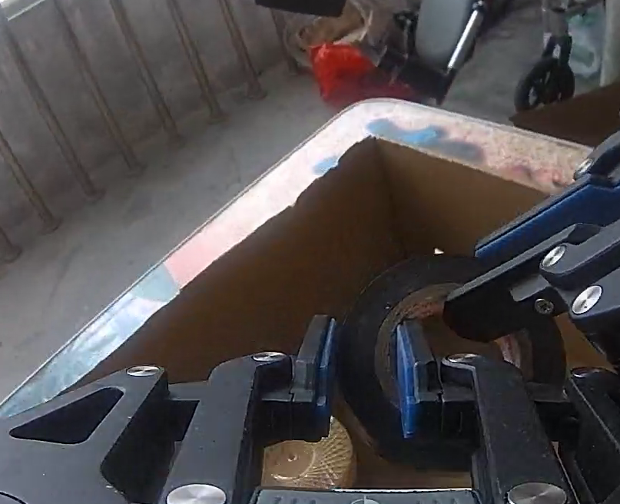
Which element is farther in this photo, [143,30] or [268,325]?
[143,30]

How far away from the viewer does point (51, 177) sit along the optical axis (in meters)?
1.462

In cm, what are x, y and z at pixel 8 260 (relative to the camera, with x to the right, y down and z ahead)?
(-81.1, 3.8, 140.5)

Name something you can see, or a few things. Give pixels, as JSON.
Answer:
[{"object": "gold lid", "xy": [309, 463]}]

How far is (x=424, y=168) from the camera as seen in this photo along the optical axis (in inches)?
10.83

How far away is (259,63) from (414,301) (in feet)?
5.386

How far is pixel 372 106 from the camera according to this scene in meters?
0.517

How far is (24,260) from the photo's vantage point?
54.27 inches

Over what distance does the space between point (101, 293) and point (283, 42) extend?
93.9 centimetres

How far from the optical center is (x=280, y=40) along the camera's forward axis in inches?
65.70

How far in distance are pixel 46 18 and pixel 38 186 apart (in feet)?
1.462

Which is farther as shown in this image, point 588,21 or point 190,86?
point 190,86

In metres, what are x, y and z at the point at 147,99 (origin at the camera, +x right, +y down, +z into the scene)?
(-0.456, -0.412, 1.523)

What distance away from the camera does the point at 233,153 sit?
57.46 inches

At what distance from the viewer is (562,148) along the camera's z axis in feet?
1.319

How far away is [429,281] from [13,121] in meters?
1.481

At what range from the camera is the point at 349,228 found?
0.986 ft

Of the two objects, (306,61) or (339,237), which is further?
(306,61)
